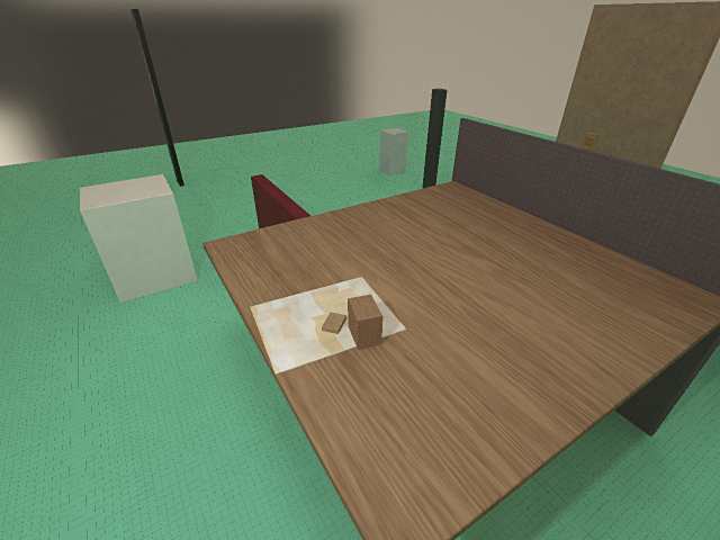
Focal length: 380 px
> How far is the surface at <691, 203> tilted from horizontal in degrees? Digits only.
90
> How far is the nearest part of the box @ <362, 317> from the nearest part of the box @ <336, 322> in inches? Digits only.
0.5
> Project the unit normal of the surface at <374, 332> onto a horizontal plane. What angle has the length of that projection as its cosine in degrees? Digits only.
0
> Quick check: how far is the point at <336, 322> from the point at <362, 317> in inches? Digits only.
4.9
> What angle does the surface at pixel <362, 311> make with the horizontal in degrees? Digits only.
0
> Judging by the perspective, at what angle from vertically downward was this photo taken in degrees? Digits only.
57
